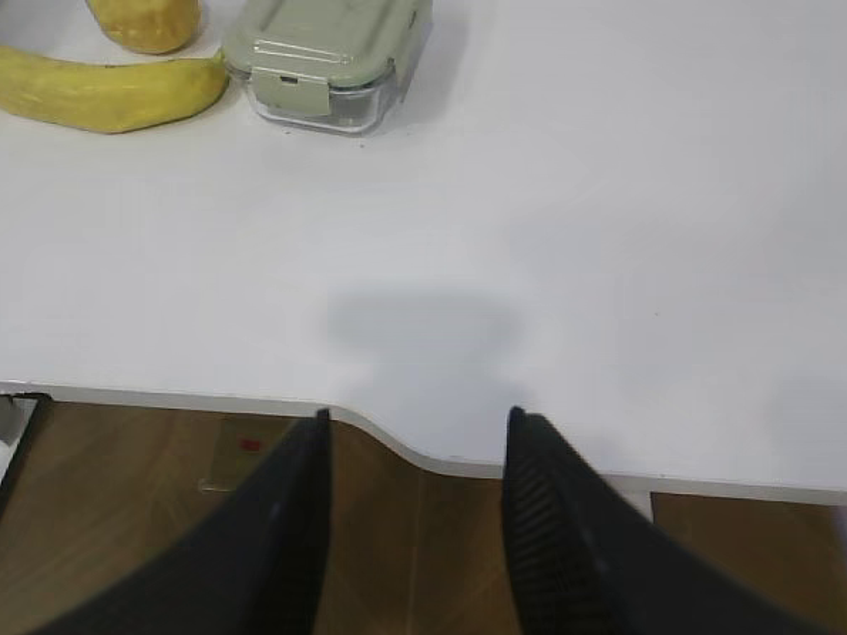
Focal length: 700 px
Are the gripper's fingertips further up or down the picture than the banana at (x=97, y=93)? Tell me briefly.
The gripper's fingertips are further down in the picture.
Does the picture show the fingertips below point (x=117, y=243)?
Yes.
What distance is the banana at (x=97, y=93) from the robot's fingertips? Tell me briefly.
It measures 389 mm.
